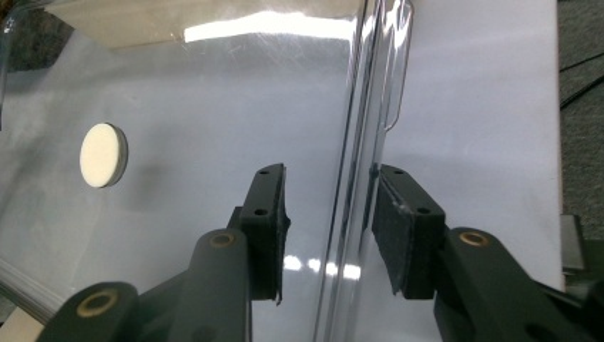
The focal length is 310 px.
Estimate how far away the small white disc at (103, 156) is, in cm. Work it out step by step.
Actual size: about 3.4 cm
Endpoints: (103, 124), (103, 185)
Size in pixels = 185 - 124 = 61 px
Distance = focal length * actual size / size in pixels = 310 * 3.4 / 61 = 17.3 cm
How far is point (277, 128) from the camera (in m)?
0.170
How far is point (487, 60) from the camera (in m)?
0.132
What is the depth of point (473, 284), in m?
0.055
